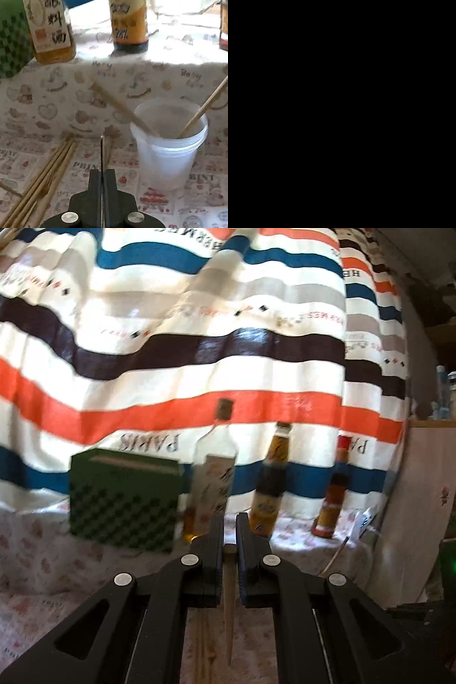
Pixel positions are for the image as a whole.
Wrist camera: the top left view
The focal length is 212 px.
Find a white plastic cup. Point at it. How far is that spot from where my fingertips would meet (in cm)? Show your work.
Where the fingertips would meet: pixel (103, 178), depth ≈ 12.9 cm
White plastic cup: pixel (168, 150), depth ≈ 22.2 cm
Ahead = object depth − fingertip depth = 22.2 − 12.9 = 9.3 cm
Right of the fingertips ≈ 7.3 cm
Down from the fingertips ≈ -0.4 cm
Distance = √(ahead² + right² + down²) = √(9.3² + 7.3² + (-0.4)²) = 11.8 cm
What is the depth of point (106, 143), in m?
0.38
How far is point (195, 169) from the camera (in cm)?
30.1
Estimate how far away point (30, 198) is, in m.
0.29
